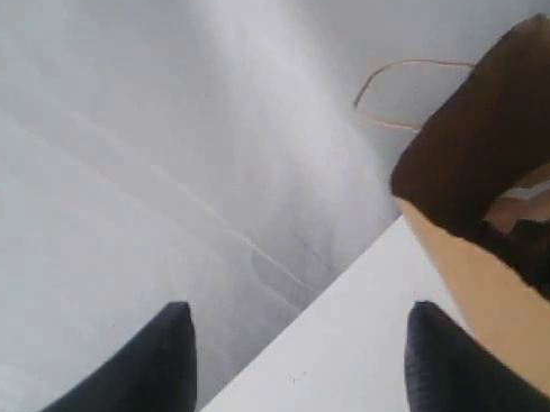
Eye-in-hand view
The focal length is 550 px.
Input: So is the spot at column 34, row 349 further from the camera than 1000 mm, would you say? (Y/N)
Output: N
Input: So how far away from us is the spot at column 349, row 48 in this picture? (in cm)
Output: It's about 71.0 cm away.
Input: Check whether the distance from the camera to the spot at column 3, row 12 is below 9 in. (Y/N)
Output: N
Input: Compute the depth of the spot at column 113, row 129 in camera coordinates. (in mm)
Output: I'd estimate 655 mm.
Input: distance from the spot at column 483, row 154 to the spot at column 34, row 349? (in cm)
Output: It's about 59.6 cm.
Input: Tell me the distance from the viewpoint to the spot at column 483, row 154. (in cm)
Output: The camera is 43.7 cm from the spot at column 483, row 154.
